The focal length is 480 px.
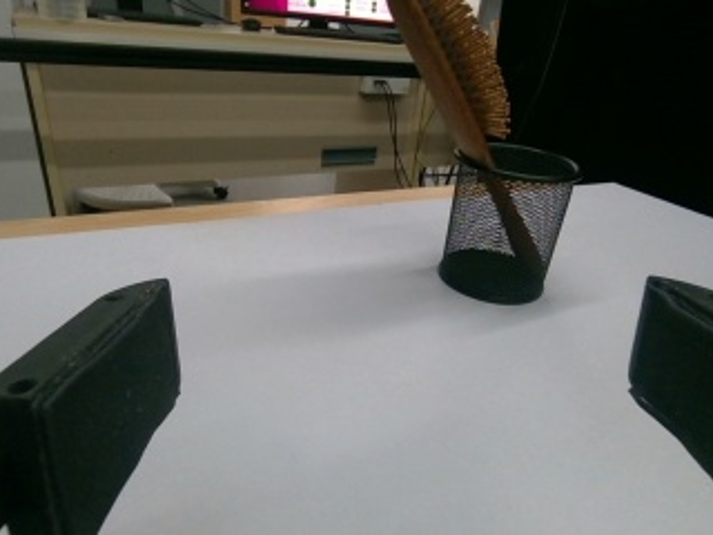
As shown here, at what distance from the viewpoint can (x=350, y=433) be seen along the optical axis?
22.5cm

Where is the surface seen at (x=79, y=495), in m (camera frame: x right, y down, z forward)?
(-0.037, 0.030, 0.063)

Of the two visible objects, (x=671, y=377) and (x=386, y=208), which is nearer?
(x=671, y=377)

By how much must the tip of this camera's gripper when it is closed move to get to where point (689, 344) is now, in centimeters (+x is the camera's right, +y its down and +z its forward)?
(4.6, 0.6, -3.3)

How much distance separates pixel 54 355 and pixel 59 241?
365 mm

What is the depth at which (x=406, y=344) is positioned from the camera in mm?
296

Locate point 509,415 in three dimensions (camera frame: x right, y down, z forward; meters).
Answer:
(0.078, 0.076, 0.248)

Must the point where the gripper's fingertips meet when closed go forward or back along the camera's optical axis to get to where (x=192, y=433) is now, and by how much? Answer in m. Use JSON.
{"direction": "forward", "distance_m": 0.102}

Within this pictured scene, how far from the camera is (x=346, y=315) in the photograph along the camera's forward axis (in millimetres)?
319

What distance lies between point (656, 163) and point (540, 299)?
52.35 inches

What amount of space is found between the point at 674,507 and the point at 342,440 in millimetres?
145

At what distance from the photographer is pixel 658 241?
50.8 cm

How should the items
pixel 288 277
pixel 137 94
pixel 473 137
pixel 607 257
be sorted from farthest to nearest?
pixel 137 94 → pixel 607 257 → pixel 288 277 → pixel 473 137

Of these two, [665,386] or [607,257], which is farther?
[607,257]

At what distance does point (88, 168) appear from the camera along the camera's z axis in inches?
51.51

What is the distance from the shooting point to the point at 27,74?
1.142 m

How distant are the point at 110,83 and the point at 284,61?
48.7 centimetres

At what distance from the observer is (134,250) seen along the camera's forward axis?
372 millimetres

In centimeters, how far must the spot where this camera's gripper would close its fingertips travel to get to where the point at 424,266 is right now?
29.2

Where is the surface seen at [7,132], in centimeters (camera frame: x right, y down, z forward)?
(-84.7, -32.8, 114.7)

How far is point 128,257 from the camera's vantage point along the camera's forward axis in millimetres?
361

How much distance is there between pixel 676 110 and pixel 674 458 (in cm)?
143.2

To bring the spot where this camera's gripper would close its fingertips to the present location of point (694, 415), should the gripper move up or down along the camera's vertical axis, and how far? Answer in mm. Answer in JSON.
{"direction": "down", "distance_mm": 18}

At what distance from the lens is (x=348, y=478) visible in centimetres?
20.3

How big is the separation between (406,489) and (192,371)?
125 mm

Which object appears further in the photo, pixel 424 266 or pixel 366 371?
pixel 424 266

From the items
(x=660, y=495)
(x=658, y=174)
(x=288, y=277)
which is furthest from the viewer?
(x=658, y=174)
